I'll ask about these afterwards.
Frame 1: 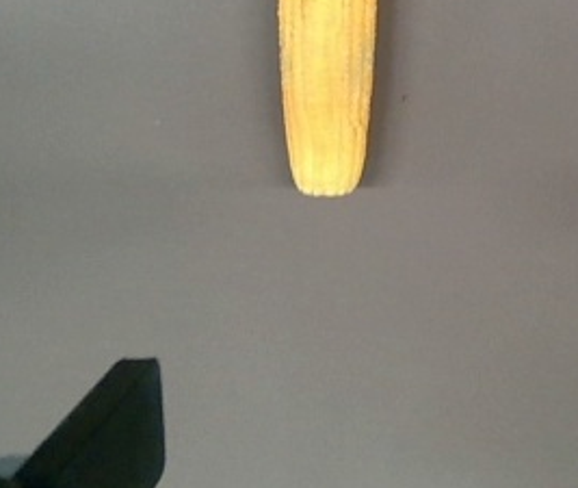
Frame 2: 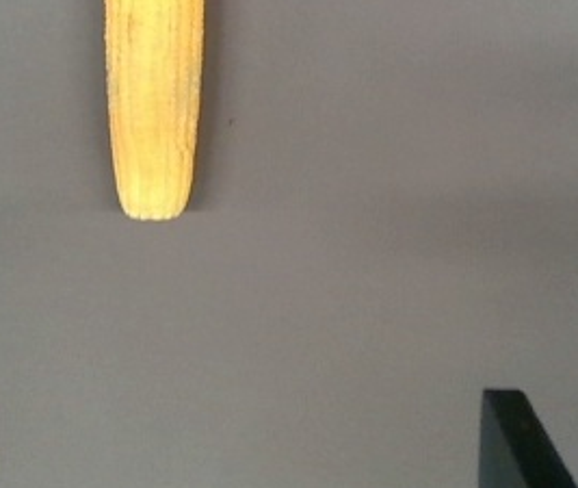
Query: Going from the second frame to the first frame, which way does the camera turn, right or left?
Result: Left
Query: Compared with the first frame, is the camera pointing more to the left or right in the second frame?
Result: Right
